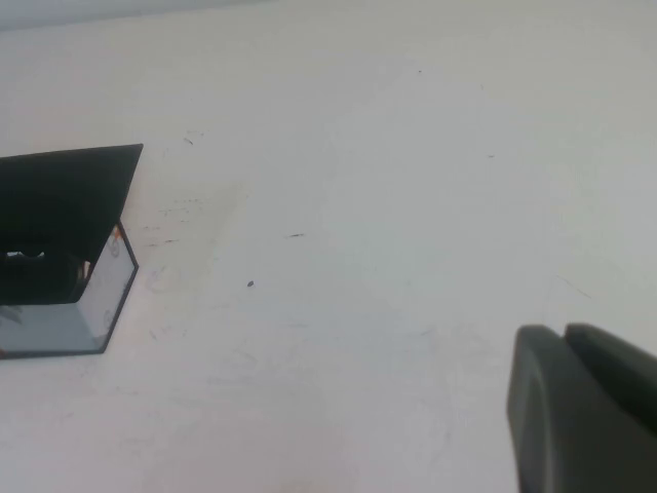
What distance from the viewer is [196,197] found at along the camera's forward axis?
415mm

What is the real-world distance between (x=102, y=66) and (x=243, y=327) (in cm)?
38.7

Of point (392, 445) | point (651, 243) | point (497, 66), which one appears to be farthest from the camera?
point (497, 66)

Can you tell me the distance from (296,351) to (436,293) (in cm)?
8.0

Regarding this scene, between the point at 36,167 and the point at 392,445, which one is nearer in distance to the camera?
the point at 392,445

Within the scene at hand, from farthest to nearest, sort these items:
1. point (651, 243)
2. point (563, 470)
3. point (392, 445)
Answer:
point (651, 243), point (392, 445), point (563, 470)

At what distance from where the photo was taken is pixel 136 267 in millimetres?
370

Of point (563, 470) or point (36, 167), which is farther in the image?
point (36, 167)

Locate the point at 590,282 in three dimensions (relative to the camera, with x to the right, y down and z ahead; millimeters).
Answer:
(138, 15, 317)

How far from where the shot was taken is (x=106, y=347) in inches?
12.76

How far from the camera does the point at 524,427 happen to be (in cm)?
11.2

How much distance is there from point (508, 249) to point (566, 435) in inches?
10.87

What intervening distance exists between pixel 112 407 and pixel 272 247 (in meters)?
0.127

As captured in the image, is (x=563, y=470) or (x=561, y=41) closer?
(x=563, y=470)

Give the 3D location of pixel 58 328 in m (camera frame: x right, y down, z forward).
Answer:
(-0.134, 0.038, 0.318)

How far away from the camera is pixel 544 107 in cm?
45.3

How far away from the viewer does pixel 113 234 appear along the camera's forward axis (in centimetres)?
34.3

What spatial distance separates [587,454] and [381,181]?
34.1 cm

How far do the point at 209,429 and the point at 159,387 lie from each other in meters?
0.037

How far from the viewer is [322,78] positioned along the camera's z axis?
52.8 cm

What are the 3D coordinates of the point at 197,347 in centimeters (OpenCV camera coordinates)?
(-6.2, 4.8, 31.3)

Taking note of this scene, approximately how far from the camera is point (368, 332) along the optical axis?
308 millimetres

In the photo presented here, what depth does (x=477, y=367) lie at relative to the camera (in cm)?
28.5
